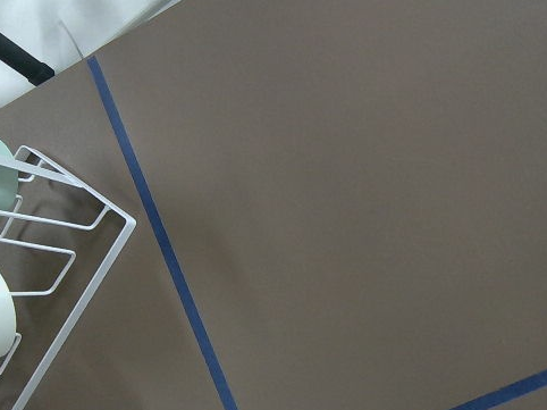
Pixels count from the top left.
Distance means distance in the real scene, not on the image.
Q: Please determine how far apart pixel (279, 326) and pixel (160, 18) are.
A: 11.2 inches
Q: Estimate how far from the lens pixel (160, 18) is.
A: 18.6 inches
Q: Please tell me the depth of pixel (312, 356) as seen from the camera.
A: 15.6 inches
Q: what is distance of pixel (514, 10) to the camera
A: 15.5 inches
Q: Distance, pixel (291, 244) to pixel (514, 10)?
A: 9.5 inches
